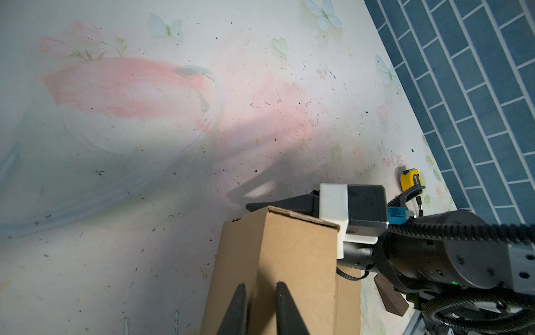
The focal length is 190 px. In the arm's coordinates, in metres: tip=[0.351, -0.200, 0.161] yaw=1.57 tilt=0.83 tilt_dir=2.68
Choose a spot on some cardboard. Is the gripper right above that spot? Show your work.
Cardboard: pixel (277, 246)
Where the gripper would land: (258, 292)
Error right in the image ≈ 0.011 m
Error up in the image ≈ 0.021 m
Image right, in the arm's axes = (cos(yaw), sin(yaw)) = (cos(1.57), sin(1.57)) = (0.001, 1.000)
Image up, in the arm's axes = (-sin(yaw), cos(yaw)) = (-1.000, 0.001)
Move = error right × image right + error up × image up = 0.011 × (0.001, 1.000) + 0.021 × (-1.000, 0.001) = (-0.021, 0.011) m
New position = tip + move = (0.351, -0.200) + (-0.021, 0.011) = (0.330, -0.189) m
Length of the move = √((-0.021)² + 0.011²) = 0.024 m
Lined up (within 0.02 m)? 0.024 ≥ 0.02, so no
